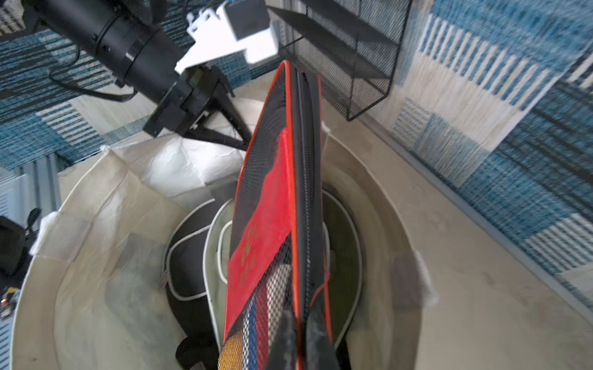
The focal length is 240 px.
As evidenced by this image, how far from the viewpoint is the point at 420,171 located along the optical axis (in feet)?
1.855

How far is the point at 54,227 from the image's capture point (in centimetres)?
22.6

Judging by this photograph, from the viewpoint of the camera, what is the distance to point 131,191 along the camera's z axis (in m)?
0.300

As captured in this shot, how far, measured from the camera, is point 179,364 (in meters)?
0.307

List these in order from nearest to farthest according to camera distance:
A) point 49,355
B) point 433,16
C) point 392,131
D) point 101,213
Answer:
point 49,355 < point 101,213 < point 433,16 < point 392,131

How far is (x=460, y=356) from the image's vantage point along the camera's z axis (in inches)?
14.73

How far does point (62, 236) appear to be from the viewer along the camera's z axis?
9.17 inches

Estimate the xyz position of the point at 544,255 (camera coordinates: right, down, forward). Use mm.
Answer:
(462, 122, 441)

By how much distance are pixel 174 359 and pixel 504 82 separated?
607 millimetres

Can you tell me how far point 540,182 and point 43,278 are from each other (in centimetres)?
66.5

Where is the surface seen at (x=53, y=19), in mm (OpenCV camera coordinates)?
(-190, -121, 191)

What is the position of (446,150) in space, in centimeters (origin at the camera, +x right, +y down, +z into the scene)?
(32.5, -7.0, 52.0)

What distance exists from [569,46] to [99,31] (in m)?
0.519

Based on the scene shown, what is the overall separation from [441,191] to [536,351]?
28.6 centimetres

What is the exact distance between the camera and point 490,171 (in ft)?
1.508

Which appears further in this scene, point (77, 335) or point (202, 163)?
point (202, 163)

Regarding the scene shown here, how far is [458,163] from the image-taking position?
0.509 metres

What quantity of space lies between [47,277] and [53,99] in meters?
0.552

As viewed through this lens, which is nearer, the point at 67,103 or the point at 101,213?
the point at 101,213

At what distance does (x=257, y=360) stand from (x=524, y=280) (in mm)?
537

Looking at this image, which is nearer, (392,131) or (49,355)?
(49,355)

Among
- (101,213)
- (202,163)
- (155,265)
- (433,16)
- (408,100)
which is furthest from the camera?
(408,100)

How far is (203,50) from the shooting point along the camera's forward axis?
0.216 m
